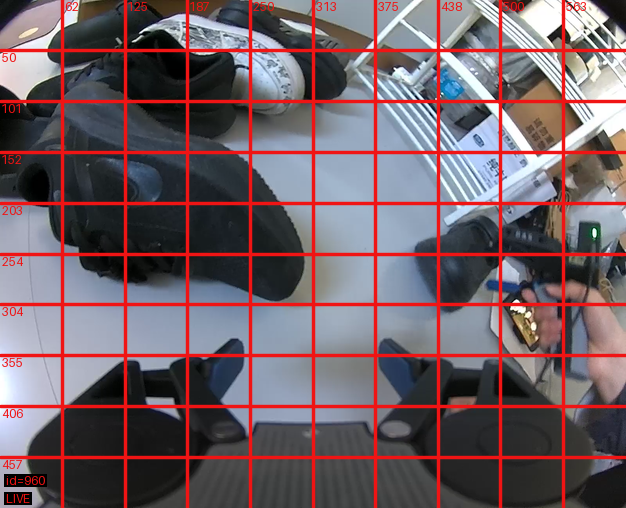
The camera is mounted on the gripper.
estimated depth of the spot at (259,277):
0.25 meters.
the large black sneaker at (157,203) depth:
0.19 meters.
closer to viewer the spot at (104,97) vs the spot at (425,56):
The spot at (104,97).
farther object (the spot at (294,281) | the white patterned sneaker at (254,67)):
The white patterned sneaker at (254,67).
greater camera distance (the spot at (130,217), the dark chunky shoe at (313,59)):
The dark chunky shoe at (313,59).
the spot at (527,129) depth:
0.67 meters.
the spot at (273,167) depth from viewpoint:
0.36 meters.
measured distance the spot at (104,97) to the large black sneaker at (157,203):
0.11 meters.
